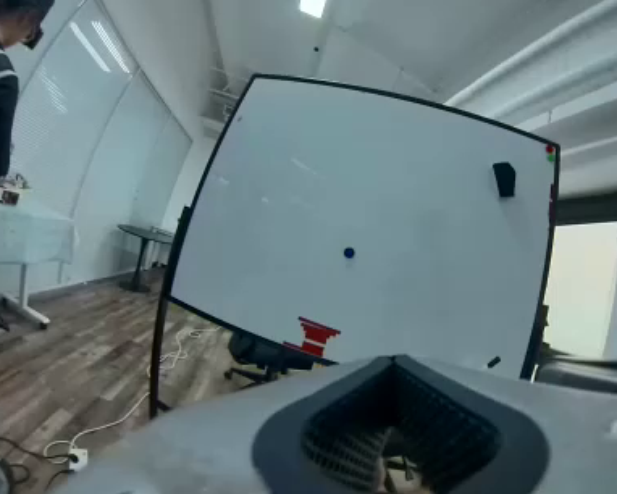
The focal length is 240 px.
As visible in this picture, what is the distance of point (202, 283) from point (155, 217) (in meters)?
3.876

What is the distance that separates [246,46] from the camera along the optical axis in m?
2.764

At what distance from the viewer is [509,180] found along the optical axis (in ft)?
1.763

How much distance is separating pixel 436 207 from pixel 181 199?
4792 mm

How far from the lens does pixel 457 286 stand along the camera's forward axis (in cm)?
59.0

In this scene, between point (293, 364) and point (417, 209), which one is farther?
point (293, 364)

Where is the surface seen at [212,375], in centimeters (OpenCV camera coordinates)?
(-80.0, 100.7, 188.8)

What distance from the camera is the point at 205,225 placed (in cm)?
86.0

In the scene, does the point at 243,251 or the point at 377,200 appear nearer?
the point at 377,200

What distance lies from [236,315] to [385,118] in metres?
0.795

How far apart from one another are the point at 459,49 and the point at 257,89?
1901mm

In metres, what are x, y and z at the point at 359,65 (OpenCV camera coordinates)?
(0.438, -1.960, 2.194)

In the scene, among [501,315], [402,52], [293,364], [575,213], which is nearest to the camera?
[501,315]

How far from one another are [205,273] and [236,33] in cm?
335.9

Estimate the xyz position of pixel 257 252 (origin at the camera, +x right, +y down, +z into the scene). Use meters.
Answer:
(-0.159, 0.018, 0.786)

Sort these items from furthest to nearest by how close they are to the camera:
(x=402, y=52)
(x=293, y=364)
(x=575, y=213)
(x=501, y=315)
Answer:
(x=402, y=52) > (x=293, y=364) > (x=575, y=213) > (x=501, y=315)

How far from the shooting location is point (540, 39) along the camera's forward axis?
398 millimetres

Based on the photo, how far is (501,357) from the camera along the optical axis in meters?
0.526

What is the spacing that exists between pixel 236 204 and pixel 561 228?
1572mm

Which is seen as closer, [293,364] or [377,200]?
[377,200]

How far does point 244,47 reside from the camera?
9.181 feet

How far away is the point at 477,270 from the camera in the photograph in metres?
0.575

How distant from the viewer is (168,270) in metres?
0.889
